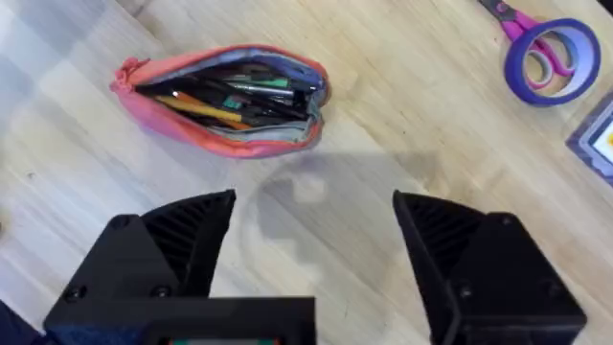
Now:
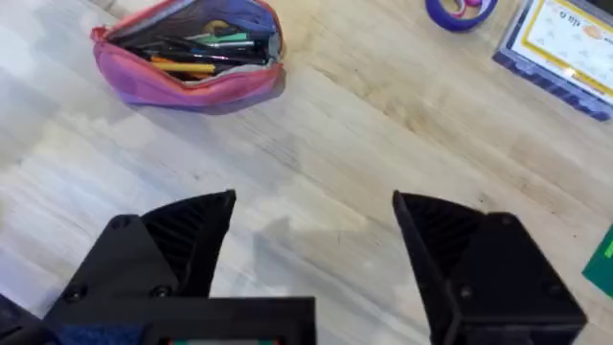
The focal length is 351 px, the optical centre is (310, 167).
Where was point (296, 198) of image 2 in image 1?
[309, 263]
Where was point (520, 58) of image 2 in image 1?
[599, 157]
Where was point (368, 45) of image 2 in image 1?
[424, 104]
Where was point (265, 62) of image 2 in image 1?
[303, 118]
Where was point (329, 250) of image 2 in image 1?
[333, 322]
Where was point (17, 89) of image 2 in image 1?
[33, 95]
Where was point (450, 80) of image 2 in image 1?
[509, 160]
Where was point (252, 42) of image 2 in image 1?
[292, 92]
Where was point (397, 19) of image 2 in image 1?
[466, 78]
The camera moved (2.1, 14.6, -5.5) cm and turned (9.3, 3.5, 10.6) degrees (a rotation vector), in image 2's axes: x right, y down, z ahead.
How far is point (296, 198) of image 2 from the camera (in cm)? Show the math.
Same point in image 1: (309, 263)
Lens distortion: small
Without the rotation = (309, 263) rotated by (-9.3, -3.5, -10.6) degrees = (311, 328)
Shift in y = 328 − 198 = 130 px
Pixels from centre = 328 − 167 = 161 px
Depth = (focal length × move down − pixels from centre × move ahead) / shift = (351 × 14.6 − 161 × (-5.5)) / 130 = (5124.6 − (-885.5)) / 130 = 6010.1 / 130 = 46.2 cm
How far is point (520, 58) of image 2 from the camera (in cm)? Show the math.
Same point in image 1: (599, 157)
Lens distortion: small
Without the rotation = (599, 157) rotated by (-9.3, -3.5, -10.6) degrees = (563, 164)
Shift in y = 164 − 58 = 106 px
Pixels from centre = 164 − 167 = -3 px
Depth = (focal length × move down − pixels from centre × move ahead) / shift = (351 × 14.6 − (-3) × (-5.5)) / 106 = (5124.6 − 16.5) / 106 = 5108.1 / 106 = 48.2 cm
